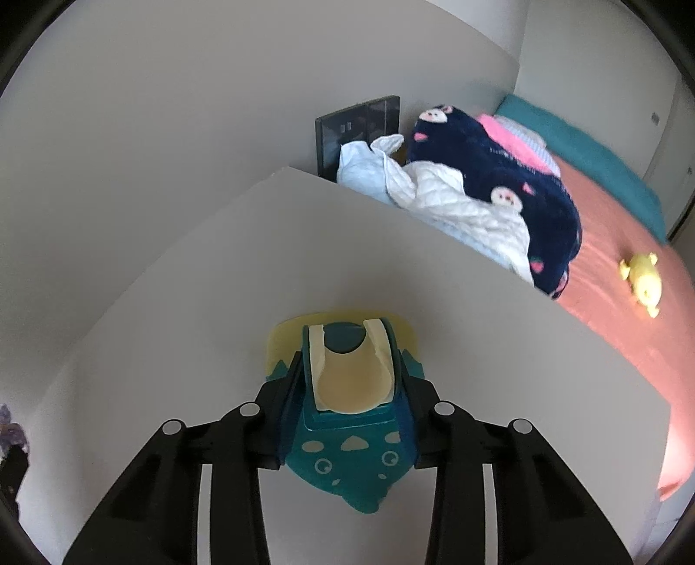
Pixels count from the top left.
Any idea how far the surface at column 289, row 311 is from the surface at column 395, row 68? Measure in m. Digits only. 0.353
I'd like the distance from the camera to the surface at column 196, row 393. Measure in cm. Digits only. 12.1
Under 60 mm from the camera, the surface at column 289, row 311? nope
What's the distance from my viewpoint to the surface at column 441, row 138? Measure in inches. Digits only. 11.9
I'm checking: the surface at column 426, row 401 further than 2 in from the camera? yep
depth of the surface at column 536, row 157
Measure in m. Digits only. 0.312
